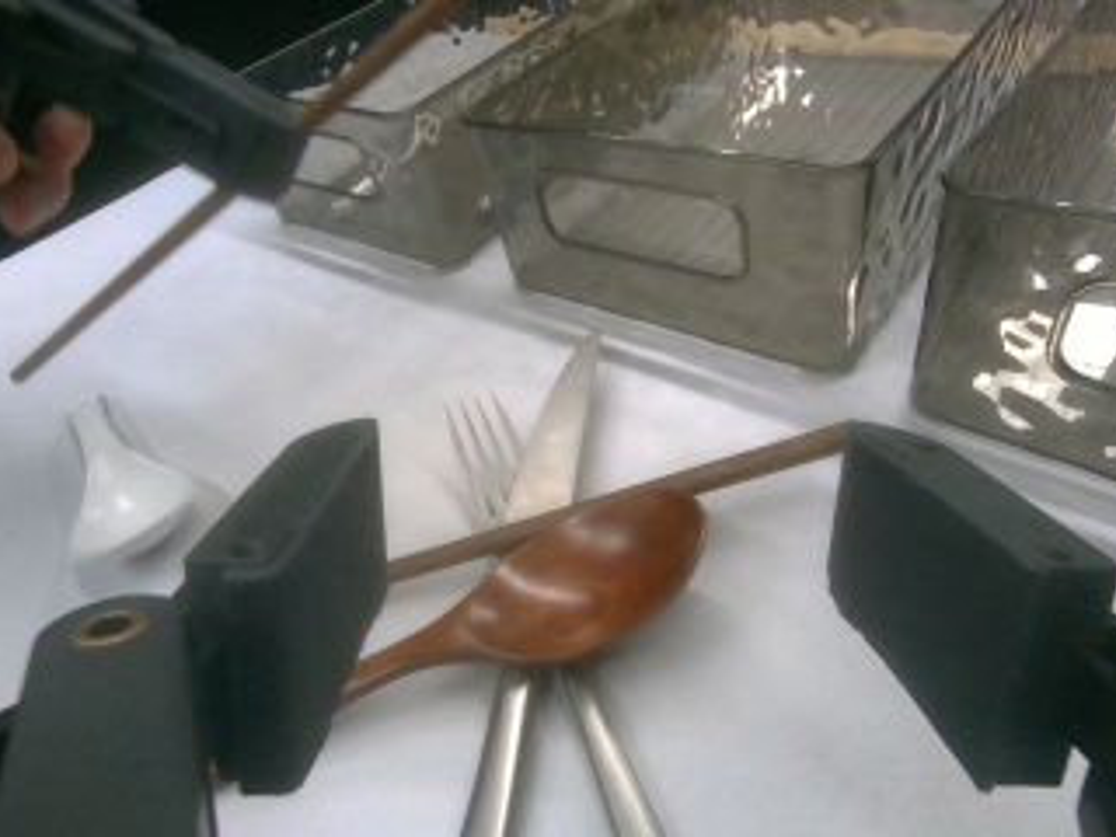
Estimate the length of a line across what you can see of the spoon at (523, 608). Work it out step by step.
Actual span: about 2.7 cm
Edges: (499, 566), (552, 659)
Apparent span = sqrt((552 - 499)^2 + (659 - 566)^2) = 107 px
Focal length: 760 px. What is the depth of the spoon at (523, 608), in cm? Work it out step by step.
Depth = focal length * actual span / apparent span = 760 * 2.7 / 107 = 19.2 cm
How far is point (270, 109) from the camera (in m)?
0.197
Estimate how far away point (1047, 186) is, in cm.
27.7
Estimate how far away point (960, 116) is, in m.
0.250
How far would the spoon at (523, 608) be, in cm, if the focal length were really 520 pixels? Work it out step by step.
Depth = focal length * actual span / apparent span = 520 * 2.7 / 107 = 13.1 cm
